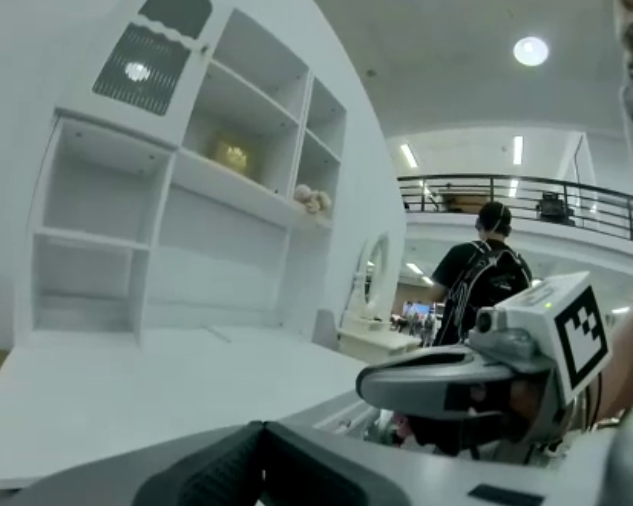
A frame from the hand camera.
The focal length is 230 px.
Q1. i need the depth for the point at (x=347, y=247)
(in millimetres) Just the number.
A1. 1503

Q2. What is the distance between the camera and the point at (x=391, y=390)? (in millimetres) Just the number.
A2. 140

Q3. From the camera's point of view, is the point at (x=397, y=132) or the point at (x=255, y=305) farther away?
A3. point at (x=397, y=132)

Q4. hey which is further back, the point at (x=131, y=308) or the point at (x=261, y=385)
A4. point at (x=131, y=308)

